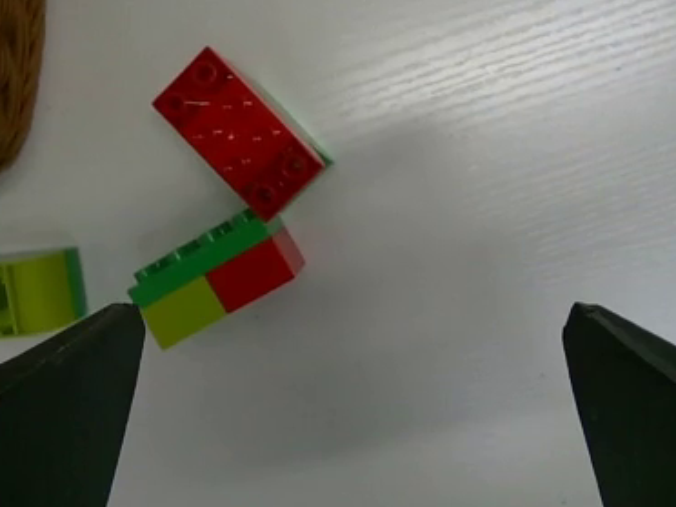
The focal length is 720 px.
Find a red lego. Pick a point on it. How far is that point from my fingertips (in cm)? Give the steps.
Where the fingertips would meet: pixel (350, 316), depth ≈ 14.9 cm
Red lego: pixel (211, 104), depth ≈ 26.8 cm
Ahead = object depth − fingertip depth = 26.8 − 14.9 = 11.9 cm
Right of the fingertips ≈ -5.4 cm
Down from the fingertips ≈ -6.2 cm
Distance = √(ahead² + right² + down²) = √(11.9² + (-5.4)² + (-6.2)²) = 14.5 cm
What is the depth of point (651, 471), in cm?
10.6
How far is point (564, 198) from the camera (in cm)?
30.1
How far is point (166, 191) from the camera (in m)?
0.311
